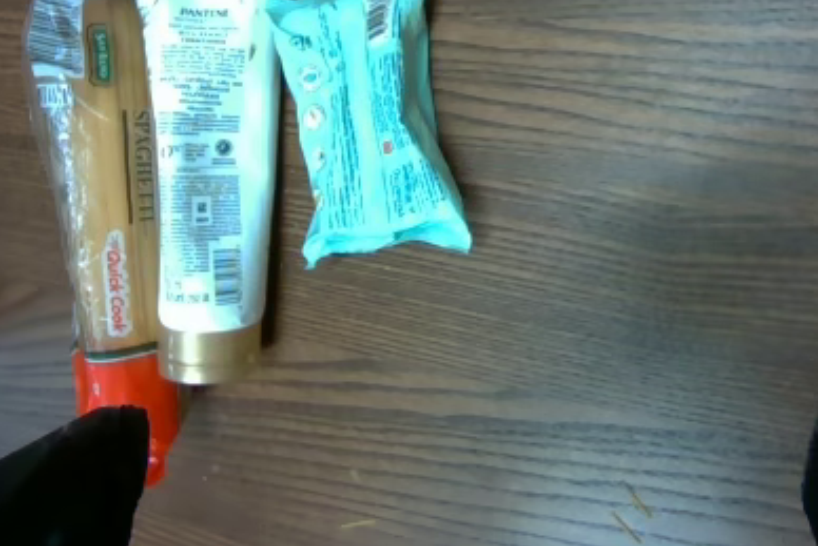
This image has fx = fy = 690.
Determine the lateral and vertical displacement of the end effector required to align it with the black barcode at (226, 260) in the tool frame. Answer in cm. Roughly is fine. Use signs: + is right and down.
(-11, 9)
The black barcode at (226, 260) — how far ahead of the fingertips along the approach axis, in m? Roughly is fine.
0.20
